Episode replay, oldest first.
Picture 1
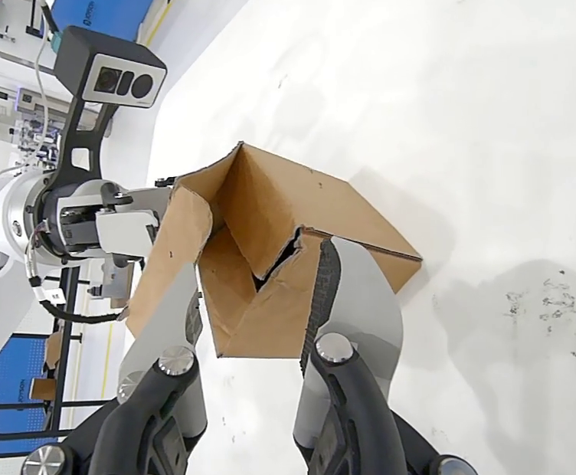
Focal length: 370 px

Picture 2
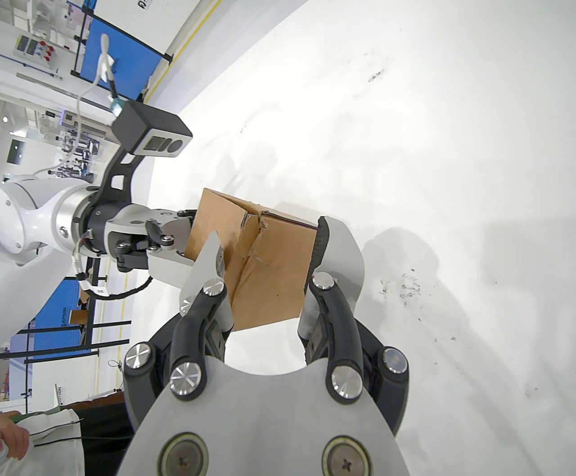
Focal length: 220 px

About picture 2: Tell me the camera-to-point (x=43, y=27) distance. 273.9 cm
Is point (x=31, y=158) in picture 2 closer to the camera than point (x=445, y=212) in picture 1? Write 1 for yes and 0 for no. 0
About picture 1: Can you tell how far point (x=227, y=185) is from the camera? 19.3 cm
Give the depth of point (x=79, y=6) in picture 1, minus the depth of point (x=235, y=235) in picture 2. 286.0 cm
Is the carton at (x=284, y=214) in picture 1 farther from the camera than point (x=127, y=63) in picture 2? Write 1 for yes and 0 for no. 0
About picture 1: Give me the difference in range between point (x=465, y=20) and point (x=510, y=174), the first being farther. 3.2 cm
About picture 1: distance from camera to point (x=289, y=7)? 34.7 cm
